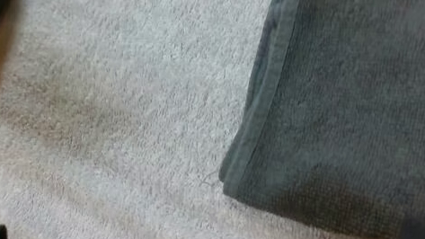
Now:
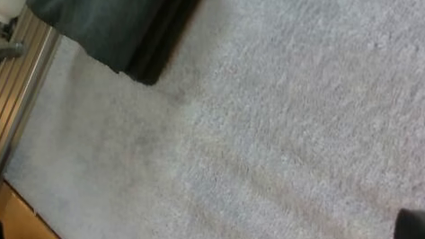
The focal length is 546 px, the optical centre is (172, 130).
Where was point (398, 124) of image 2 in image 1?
[195, 127]
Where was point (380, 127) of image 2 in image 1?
[180, 131]
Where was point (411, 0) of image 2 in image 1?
[197, 13]
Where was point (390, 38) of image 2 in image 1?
[182, 49]
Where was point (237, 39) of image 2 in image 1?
[43, 58]
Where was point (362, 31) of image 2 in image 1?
[157, 44]
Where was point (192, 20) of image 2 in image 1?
out of view
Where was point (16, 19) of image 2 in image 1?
out of view
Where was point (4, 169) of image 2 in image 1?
out of view
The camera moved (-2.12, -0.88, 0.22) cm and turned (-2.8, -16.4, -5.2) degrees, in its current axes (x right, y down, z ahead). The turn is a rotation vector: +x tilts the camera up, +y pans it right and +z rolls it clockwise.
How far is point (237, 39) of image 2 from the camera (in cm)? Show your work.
Match in image 1: (43, 58)
Lens distortion: small
With the camera's turn undone = (43, 58) rotated by (2.8, 16.4, 5.2) degrees = (209, 28)
Disparity in x = 209 - 237 = -28 px
Pixels from centre = 209 - 172 = 37 px
Depth = (focal length * move right - pixels from centre * move ahead) / disparity = (546 * (-2.12) - 37 * 0.22) / (-28) = (-1157.52 - 8.14) / (-28) = -1165.66 / (-28) = 41.6 cm
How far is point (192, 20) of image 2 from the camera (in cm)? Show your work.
Match in image 1: out of view, so can't triangulate
Depth by eye ≈ 46.6 cm
